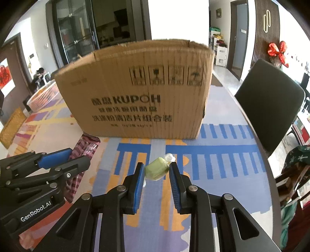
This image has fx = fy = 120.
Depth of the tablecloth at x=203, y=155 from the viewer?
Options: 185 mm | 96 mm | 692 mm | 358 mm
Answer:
185 mm
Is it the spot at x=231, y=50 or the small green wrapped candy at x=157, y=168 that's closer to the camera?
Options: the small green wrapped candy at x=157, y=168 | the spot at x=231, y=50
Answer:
the small green wrapped candy at x=157, y=168
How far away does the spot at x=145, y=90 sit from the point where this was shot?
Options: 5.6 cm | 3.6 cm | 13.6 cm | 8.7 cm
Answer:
13.6 cm
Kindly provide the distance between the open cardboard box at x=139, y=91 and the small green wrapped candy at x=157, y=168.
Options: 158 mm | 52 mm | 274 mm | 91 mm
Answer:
91 mm
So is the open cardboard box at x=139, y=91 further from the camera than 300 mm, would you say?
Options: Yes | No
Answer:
No
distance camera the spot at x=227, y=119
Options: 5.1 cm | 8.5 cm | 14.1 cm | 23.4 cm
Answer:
23.4 cm
